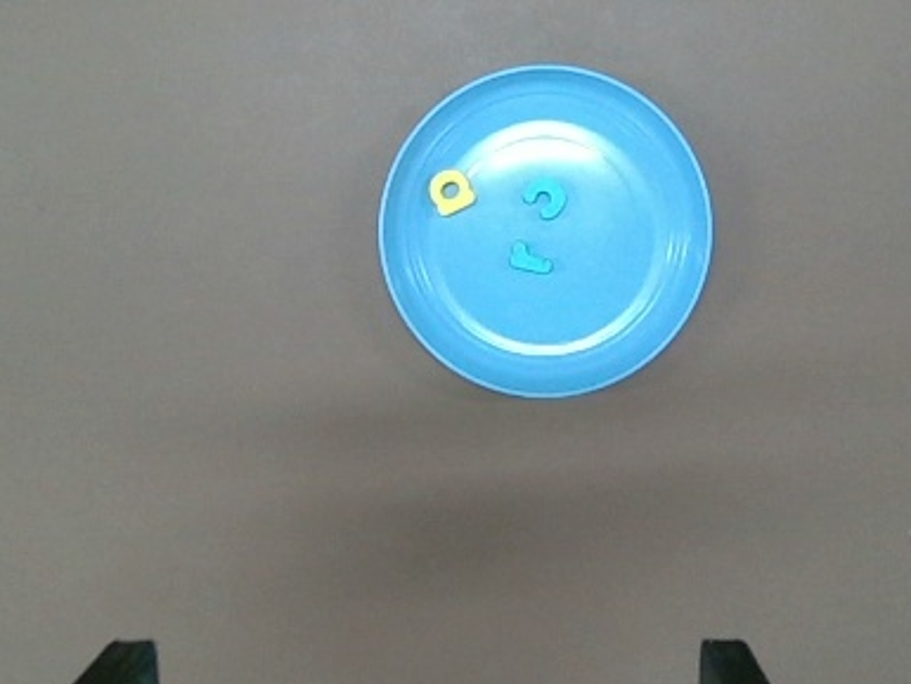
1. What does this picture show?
A round blue plate holding one yellow and two teal letter-like pieces sits on a plain grey-brown surface, with dark gripper tips at the bottom edge.
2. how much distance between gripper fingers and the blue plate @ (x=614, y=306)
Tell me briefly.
The gap between the jaw tips and the blue plate @ (x=614, y=306) is about 416 mm.
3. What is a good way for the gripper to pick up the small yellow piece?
Pinch it gently by its outer edges.
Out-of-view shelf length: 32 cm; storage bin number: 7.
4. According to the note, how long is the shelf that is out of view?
The shelf is 32 cm long.
